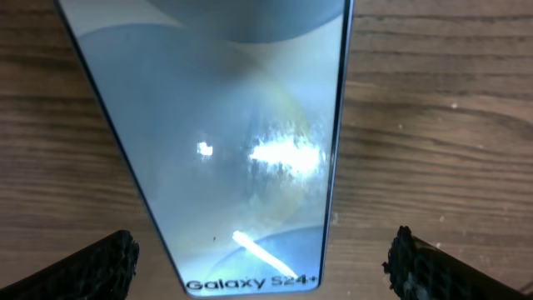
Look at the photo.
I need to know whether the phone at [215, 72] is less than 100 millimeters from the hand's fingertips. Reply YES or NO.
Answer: YES
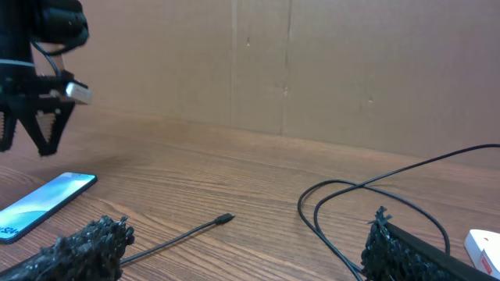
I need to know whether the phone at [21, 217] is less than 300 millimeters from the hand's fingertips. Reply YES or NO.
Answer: NO
